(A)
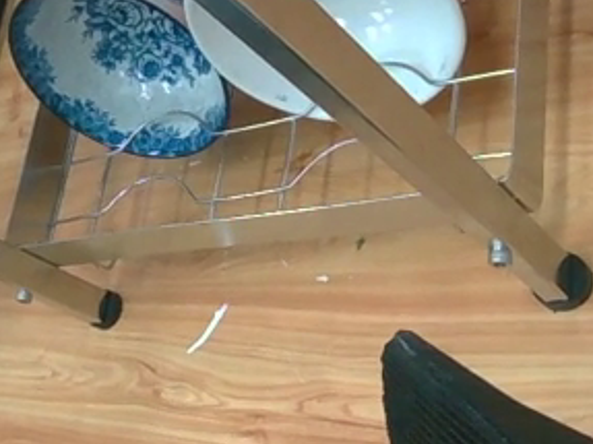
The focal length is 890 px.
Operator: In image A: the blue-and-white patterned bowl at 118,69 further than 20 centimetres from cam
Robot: Yes
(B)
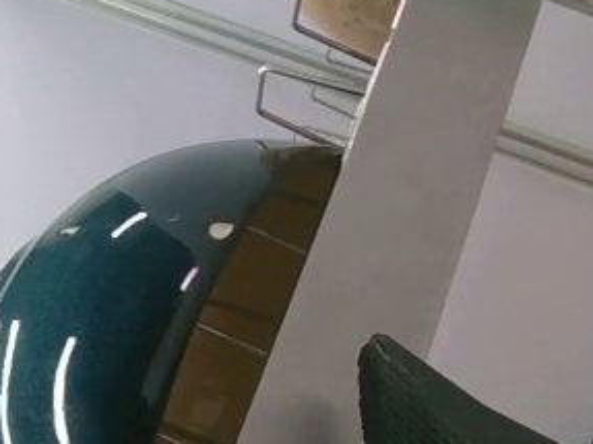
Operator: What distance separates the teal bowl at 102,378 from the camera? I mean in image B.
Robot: 16.7 centimetres
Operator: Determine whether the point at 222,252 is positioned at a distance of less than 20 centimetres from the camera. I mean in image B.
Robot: Yes
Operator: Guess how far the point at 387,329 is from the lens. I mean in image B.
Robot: 18.6 centimetres
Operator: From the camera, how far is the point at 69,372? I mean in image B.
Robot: 16.7 centimetres
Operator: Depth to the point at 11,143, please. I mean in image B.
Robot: 100.4 centimetres
